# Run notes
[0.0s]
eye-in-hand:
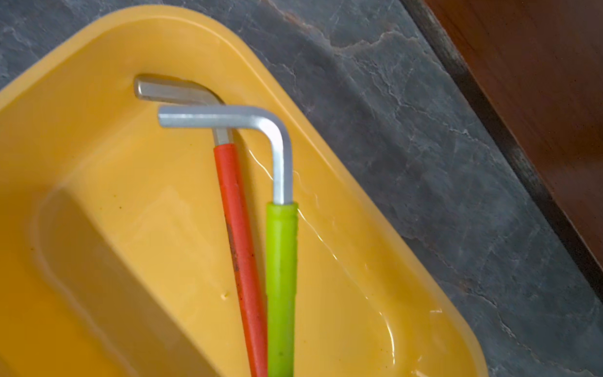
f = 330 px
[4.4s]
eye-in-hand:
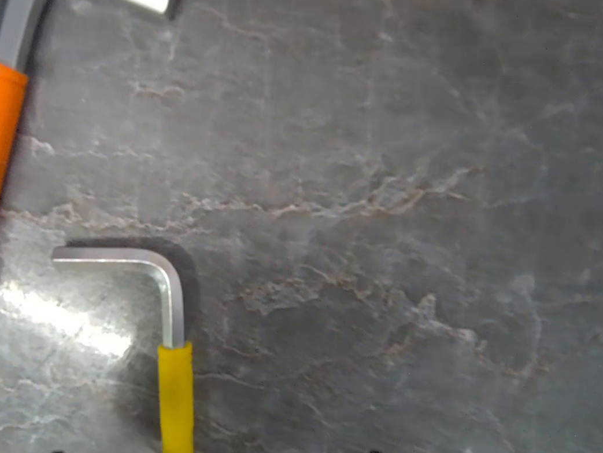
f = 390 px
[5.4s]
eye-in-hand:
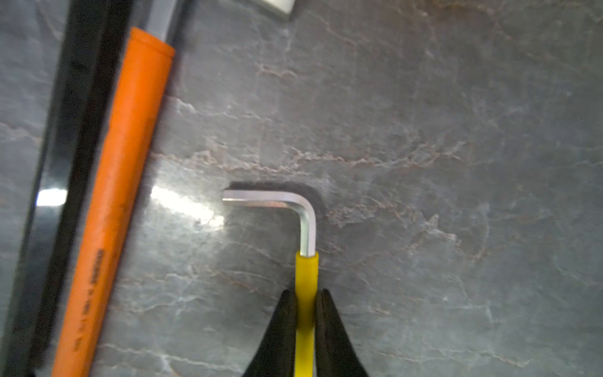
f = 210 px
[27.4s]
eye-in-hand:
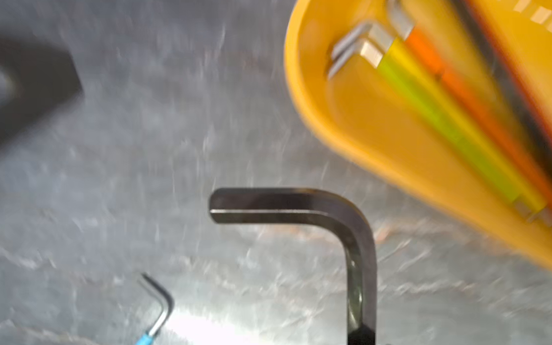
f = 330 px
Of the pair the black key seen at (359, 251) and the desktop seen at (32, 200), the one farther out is the desktop.
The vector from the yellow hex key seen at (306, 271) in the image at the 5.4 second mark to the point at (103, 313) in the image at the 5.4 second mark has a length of 8.3 cm.
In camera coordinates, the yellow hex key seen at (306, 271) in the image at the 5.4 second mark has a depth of 8.6 cm.
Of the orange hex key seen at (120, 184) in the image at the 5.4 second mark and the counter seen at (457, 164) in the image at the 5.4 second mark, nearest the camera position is the orange hex key.
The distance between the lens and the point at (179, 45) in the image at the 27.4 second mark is 23.6 cm.
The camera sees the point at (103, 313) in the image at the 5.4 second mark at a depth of 8.5 cm.
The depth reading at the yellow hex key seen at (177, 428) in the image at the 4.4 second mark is 10.1 cm.
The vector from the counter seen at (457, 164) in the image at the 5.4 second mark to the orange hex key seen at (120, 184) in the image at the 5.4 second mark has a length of 13.0 cm.
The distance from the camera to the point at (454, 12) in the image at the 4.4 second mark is 11.1 cm.
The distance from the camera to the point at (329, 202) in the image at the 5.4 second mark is 8.9 cm.
